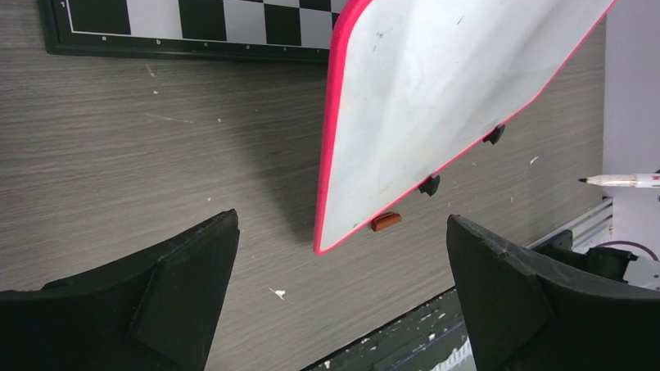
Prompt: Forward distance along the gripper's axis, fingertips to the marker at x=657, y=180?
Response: 6.9 cm.

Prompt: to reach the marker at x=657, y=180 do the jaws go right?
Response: Yes.

